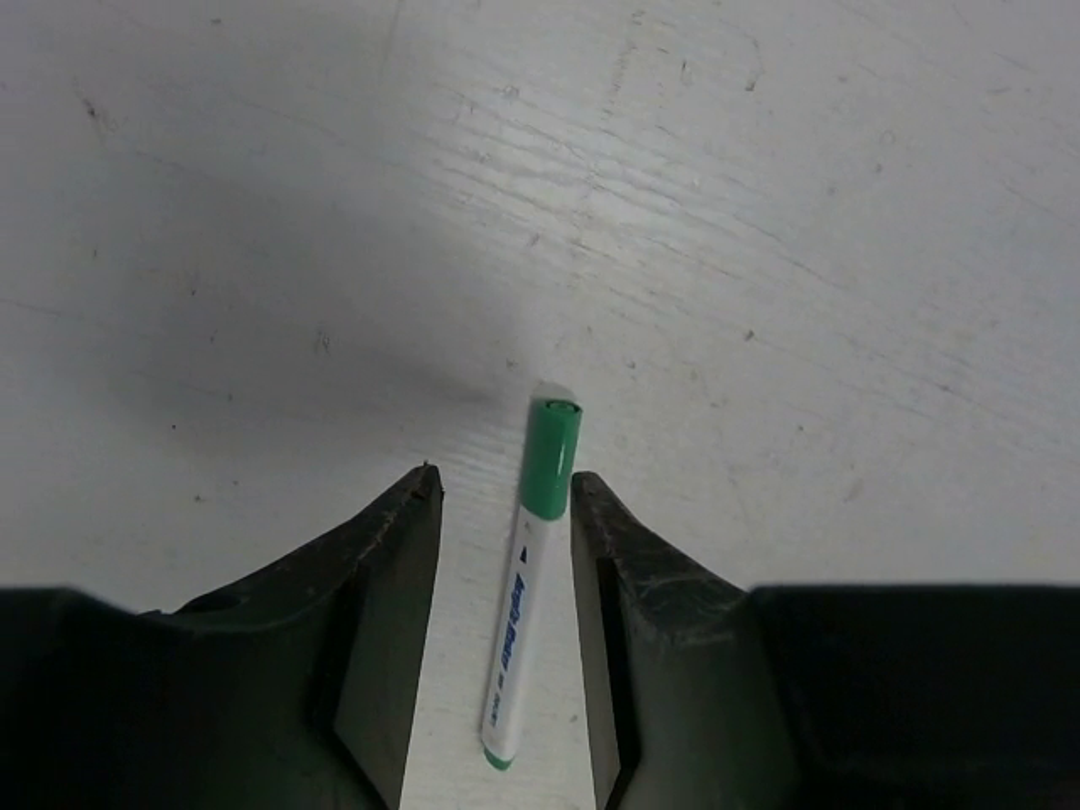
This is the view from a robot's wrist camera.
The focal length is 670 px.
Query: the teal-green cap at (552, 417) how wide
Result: Probably around 13 millimeters.
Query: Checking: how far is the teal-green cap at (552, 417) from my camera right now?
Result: I'd estimate 172 millimeters.
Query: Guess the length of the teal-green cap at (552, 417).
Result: I'd guess 33 millimeters.
